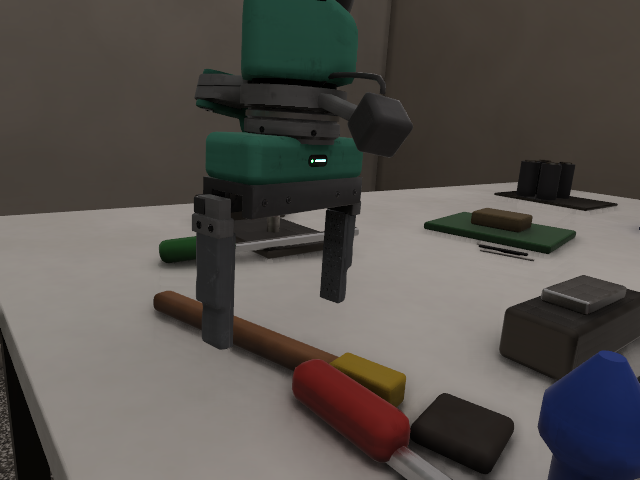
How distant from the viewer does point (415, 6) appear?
2352mm

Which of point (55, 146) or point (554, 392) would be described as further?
point (55, 146)

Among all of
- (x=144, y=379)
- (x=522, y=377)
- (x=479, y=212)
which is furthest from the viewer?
(x=479, y=212)

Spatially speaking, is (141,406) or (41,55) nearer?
(141,406)

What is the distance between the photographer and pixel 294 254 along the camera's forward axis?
669mm

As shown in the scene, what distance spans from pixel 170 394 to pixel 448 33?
228.1 centimetres

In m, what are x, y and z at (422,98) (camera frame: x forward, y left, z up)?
(2.380, -0.506, 0.698)

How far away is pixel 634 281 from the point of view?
2.116 feet

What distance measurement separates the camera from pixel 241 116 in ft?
1.20

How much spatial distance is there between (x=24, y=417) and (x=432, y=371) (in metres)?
0.77

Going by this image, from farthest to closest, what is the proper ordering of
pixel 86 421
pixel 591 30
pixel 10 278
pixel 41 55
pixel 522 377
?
1. pixel 591 30
2. pixel 41 55
3. pixel 10 278
4. pixel 522 377
5. pixel 86 421

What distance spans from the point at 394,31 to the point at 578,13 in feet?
3.03

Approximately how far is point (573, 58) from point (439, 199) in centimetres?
103.0

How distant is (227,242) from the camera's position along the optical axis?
0.28 metres

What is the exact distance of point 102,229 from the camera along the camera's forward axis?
0.75 m

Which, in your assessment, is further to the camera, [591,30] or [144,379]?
[591,30]

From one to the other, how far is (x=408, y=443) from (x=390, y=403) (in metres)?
0.04

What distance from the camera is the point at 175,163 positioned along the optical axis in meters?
1.95

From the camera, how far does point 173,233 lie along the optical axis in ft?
2.46

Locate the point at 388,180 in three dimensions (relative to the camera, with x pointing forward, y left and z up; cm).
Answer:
(261.5, -37.1, 32.3)

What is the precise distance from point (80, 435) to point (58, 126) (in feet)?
5.43

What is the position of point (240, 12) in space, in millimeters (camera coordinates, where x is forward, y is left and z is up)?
(1975, 326, 932)

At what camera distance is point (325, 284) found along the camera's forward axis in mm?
398
